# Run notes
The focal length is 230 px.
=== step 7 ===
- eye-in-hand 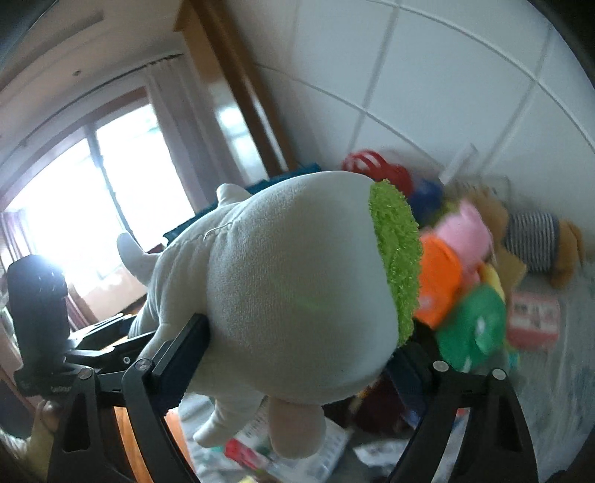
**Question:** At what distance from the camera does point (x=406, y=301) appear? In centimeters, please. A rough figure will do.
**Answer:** 8 centimeters

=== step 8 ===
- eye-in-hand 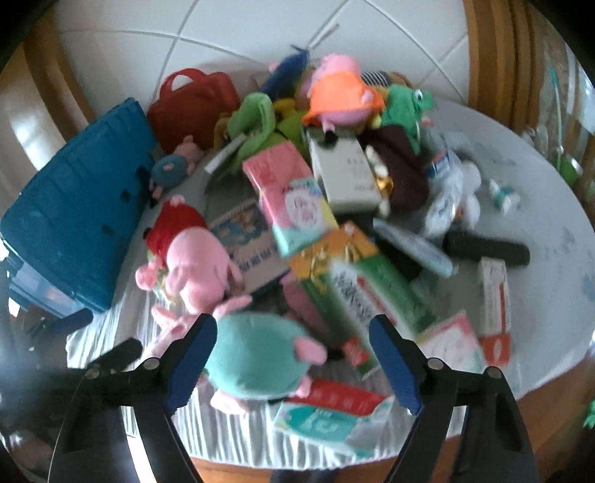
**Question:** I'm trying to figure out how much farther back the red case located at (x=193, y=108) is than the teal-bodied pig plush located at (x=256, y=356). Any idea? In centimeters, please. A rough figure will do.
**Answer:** 36 centimeters

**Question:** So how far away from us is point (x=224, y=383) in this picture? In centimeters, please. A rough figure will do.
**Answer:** 15 centimeters

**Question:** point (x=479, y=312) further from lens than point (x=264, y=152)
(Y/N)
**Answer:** N

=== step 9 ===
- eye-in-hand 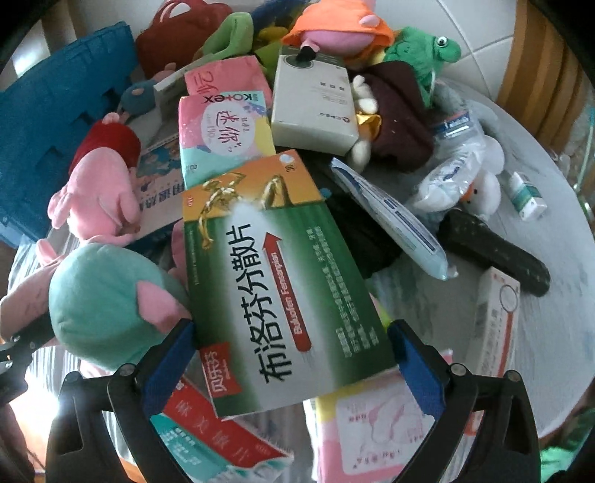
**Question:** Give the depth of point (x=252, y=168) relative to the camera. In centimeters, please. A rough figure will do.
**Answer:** 14 centimeters

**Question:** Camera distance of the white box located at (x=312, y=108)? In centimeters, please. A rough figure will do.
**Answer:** 17 centimeters

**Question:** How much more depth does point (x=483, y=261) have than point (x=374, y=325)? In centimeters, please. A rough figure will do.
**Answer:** 6 centimeters

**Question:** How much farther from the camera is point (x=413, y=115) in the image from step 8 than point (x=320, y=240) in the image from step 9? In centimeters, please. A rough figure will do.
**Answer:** 17 centimeters

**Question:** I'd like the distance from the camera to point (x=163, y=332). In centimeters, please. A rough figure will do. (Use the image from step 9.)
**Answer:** 10 centimeters

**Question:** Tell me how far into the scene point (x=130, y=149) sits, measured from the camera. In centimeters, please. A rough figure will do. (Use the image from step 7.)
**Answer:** 153 centimeters

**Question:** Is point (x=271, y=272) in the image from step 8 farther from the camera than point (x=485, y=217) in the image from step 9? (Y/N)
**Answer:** Y

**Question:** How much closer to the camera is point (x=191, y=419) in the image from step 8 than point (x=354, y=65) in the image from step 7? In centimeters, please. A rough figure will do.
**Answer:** 33 centimeters

